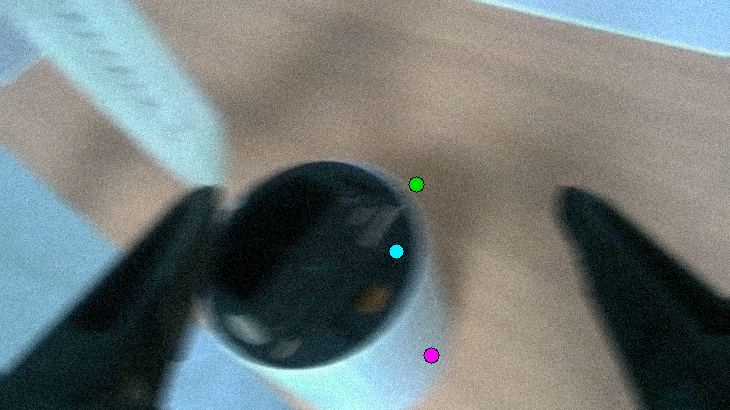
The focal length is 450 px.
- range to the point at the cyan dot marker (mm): 284
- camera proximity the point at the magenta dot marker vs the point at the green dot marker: point at the magenta dot marker
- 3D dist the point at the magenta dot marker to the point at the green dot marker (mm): 232
